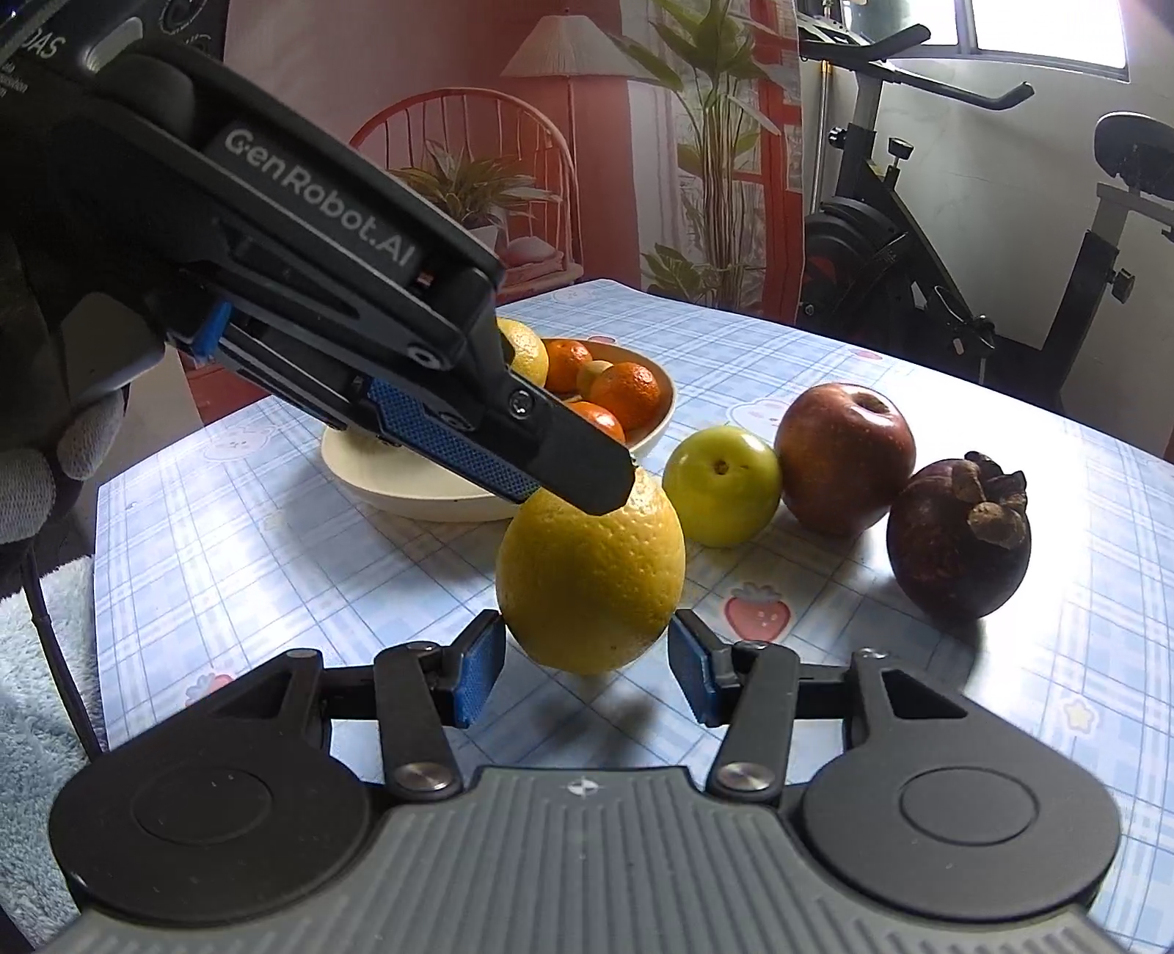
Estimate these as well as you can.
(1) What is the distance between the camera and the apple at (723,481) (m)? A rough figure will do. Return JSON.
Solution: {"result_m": 0.19}
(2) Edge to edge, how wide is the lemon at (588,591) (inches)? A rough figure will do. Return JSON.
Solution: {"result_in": 2}
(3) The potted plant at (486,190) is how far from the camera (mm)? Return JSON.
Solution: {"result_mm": 798}
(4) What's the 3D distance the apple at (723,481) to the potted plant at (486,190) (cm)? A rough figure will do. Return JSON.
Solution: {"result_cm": 80}
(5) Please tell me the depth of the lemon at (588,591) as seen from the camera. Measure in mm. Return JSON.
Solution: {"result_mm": 124}
